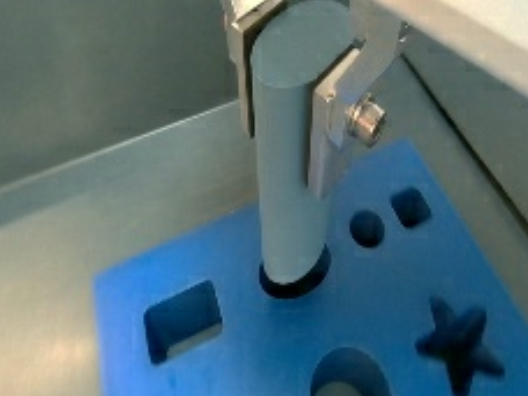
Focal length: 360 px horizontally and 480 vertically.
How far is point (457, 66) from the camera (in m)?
0.326
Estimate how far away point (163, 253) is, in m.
0.230
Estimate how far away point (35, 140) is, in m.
0.316
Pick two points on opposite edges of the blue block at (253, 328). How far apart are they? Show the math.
True size ≈ 24.3 cm
Edge pixels: (98, 328), (526, 328)
Size in pixels = 526 − 98 = 428 px
